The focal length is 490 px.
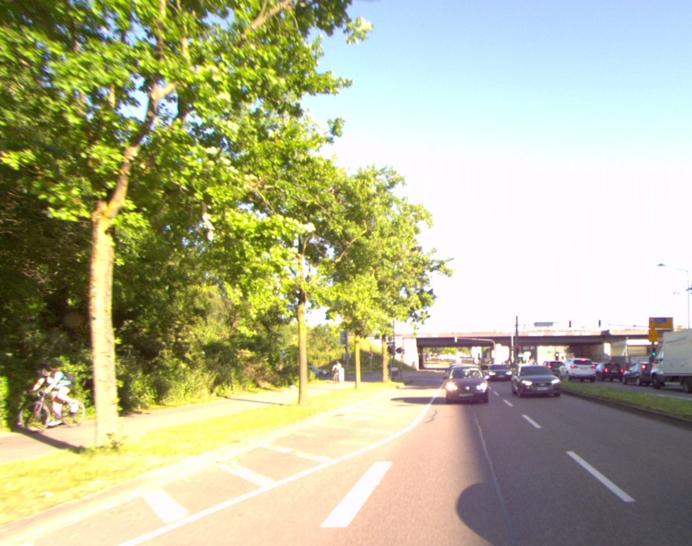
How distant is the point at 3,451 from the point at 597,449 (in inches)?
450

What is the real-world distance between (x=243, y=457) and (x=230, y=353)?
2032 centimetres

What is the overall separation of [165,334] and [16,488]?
14204mm

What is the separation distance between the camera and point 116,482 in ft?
24.2

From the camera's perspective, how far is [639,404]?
12107 millimetres

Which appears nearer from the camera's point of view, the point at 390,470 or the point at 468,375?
the point at 390,470

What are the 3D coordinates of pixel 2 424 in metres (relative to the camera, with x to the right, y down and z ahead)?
(-7.96, 3.80, 13.53)

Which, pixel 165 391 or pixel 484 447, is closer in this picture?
pixel 484 447

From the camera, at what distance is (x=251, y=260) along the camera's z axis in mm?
11364

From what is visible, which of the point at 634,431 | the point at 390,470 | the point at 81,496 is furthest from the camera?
the point at 634,431

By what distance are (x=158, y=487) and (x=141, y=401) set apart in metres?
10.9

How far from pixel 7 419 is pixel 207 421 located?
171 inches

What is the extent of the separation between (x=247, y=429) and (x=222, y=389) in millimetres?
12893

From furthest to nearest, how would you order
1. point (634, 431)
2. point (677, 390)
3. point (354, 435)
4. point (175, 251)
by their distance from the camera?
point (677, 390)
point (175, 251)
point (354, 435)
point (634, 431)

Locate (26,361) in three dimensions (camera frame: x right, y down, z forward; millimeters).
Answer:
(-8280, 2588, 15365)

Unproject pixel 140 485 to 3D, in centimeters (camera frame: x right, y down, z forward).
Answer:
(-271, 294, 709)

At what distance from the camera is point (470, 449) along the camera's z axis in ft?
27.9

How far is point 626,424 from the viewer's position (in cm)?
1040

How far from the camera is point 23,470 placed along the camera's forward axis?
28.5ft

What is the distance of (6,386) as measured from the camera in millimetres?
13758

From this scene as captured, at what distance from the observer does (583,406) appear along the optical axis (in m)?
14.8

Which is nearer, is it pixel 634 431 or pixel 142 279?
pixel 634 431

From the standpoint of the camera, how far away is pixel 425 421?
44.1 feet
